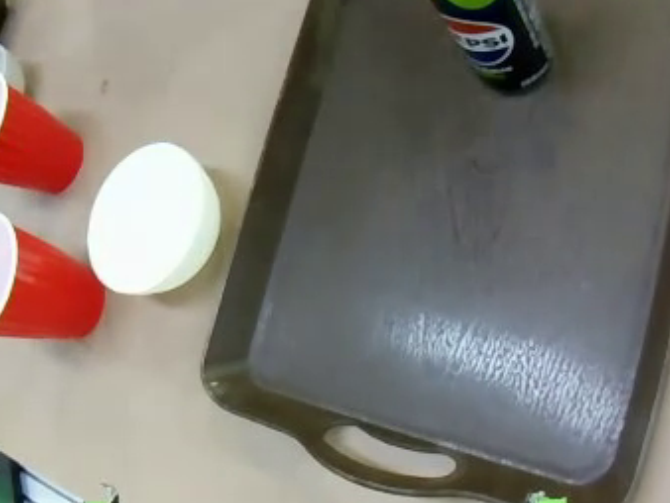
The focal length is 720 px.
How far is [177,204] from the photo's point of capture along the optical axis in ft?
1.663

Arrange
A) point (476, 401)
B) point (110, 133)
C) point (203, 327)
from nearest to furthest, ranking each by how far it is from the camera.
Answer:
point (476, 401), point (203, 327), point (110, 133)

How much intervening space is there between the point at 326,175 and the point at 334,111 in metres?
0.048

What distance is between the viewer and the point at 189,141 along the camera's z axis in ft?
1.884

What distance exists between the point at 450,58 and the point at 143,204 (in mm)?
246

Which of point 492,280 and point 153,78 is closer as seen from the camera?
point 492,280

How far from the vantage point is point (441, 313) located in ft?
1.400

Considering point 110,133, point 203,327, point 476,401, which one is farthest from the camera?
point 110,133

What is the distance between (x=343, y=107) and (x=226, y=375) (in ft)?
0.665

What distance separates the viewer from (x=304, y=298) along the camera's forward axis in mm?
478

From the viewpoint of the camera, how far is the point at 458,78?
462 mm

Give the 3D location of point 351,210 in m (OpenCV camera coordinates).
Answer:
(0.011, -0.027, 0.475)

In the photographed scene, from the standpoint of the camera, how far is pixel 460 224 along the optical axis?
43.5 centimetres

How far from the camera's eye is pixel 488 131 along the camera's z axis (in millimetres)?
441

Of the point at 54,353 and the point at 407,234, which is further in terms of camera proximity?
the point at 54,353

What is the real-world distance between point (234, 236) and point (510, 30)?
25.2cm

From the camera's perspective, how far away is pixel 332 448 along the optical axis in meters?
0.413

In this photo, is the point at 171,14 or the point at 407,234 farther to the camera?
the point at 171,14

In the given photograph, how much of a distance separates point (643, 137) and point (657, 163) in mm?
18

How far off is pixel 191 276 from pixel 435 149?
0.192 metres

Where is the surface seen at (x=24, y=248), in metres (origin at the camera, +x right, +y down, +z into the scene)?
(-0.228, -0.005, 0.497)

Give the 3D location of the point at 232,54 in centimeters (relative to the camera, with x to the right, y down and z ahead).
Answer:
(-8.3, -16.4, 57.6)

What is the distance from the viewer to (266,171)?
49.3cm
